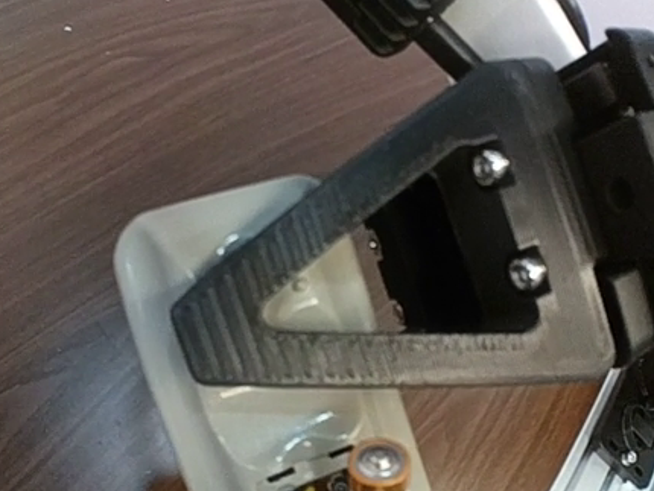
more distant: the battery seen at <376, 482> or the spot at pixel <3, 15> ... the spot at pixel <3, 15>
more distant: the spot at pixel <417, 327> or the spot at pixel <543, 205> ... the spot at pixel <417, 327>
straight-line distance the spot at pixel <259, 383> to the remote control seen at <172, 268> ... 3 centimetres
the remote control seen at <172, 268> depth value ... 9 centimetres
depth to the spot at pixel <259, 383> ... 8 centimetres
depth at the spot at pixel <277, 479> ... 9 centimetres
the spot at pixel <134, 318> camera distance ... 9 centimetres
